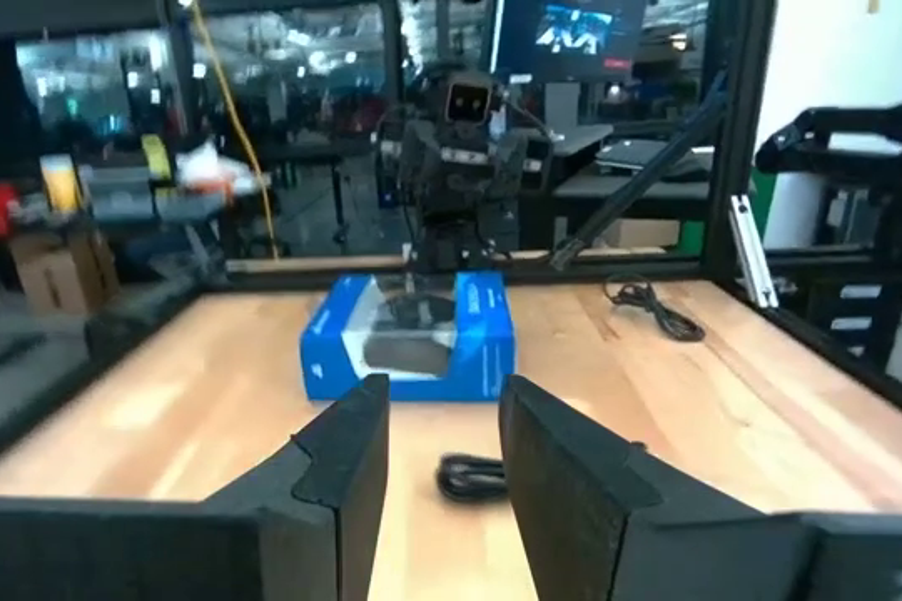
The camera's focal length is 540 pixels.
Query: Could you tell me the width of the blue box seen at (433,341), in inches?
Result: roughly 7.0 inches
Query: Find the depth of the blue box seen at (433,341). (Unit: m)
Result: roughly 0.458 metres
